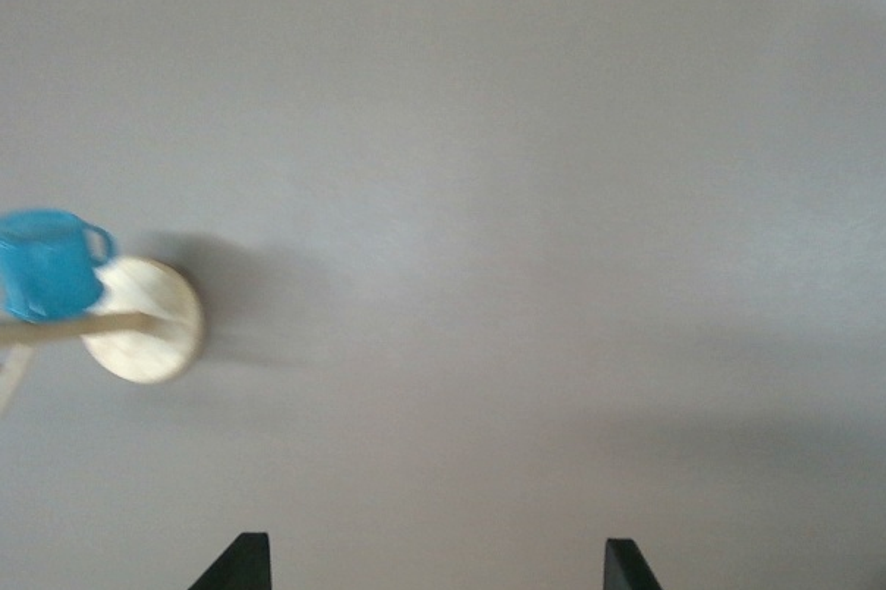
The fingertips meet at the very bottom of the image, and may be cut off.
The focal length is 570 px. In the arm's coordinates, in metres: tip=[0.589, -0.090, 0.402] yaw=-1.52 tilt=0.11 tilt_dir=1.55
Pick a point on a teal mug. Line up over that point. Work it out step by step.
Teal mug: pixel (53, 253)
Where the gripper would land: (508, 384)
Offset right in the image ≈ -0.349 m
Offset up in the image ≈ 0.126 m
Image right, in the arm's axes = (cos(yaw), sin(yaw)) = (cos(-1.52), sin(-1.52)) = (0.051, -0.999)
Image up, in the arm's axes = (-sin(yaw), cos(yaw)) = (0.999, 0.051)
Move = offset right × image right + offset up × image up = -0.349 × (0.051, -0.999) + 0.126 × (0.999, 0.051) = (0.108, 0.355) m
Goal = tip + move = (0.589, -0.090) + (0.108, 0.355) = (0.697, 0.265) m
Distance to move = √(0.108² + 0.355²) = 0.371 m
Lined up to begin with (within 0.02 m)? 0.371 ≥ 0.02, so no
